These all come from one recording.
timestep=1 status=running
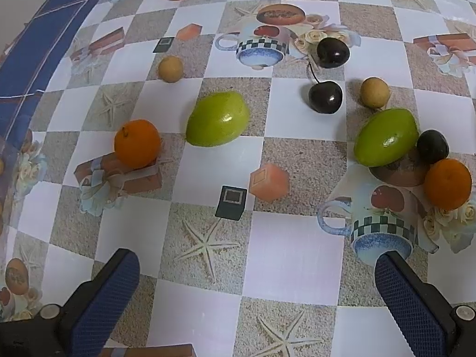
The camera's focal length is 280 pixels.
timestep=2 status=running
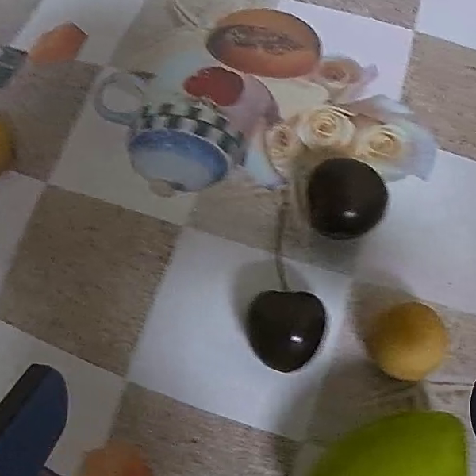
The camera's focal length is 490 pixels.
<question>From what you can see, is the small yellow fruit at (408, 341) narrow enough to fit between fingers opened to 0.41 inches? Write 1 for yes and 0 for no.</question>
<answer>0</answer>
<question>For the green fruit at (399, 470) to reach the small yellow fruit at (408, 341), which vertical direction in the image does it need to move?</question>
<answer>up</answer>
